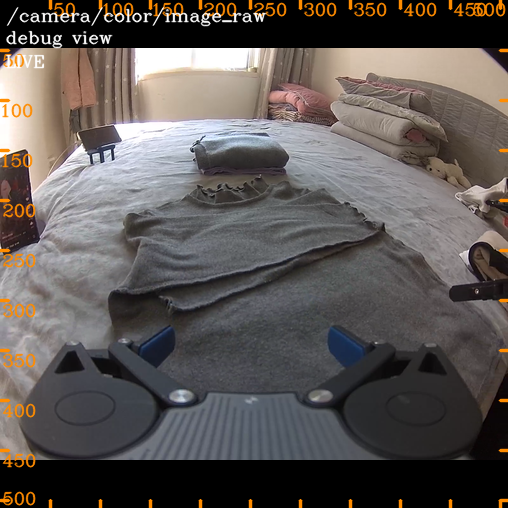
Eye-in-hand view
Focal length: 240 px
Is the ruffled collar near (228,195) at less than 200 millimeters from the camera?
No.
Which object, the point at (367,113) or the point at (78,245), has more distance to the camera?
The point at (367,113).
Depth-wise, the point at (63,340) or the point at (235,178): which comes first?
The point at (63,340).
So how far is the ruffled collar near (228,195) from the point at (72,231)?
248 millimeters.
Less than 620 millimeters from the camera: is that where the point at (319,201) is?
Yes.
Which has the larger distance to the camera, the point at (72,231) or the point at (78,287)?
The point at (72,231).
